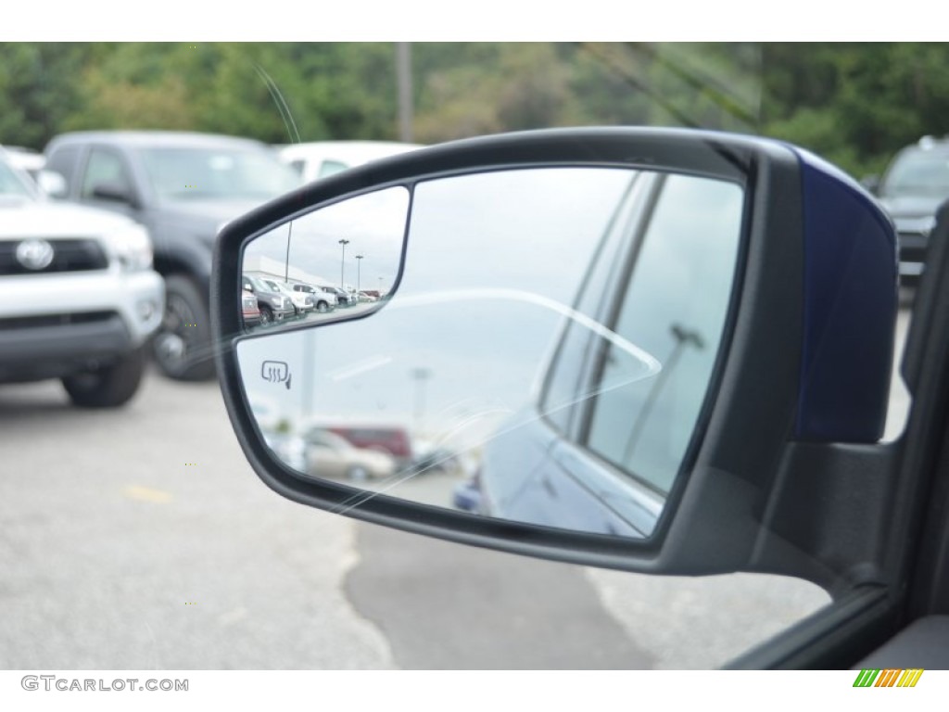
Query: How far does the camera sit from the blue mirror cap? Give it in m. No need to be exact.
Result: About 0.57m
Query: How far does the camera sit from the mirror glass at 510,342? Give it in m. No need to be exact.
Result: About 0.62m
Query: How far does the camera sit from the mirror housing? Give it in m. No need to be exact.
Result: About 0.56m
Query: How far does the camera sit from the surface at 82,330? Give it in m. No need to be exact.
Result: About 0.88m
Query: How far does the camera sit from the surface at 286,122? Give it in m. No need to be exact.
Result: About 0.59m
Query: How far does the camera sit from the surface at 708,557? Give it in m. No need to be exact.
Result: About 0.58m
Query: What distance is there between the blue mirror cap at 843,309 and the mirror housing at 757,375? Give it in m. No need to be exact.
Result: About 0.04m
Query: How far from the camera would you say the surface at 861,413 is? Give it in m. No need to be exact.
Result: About 0.59m
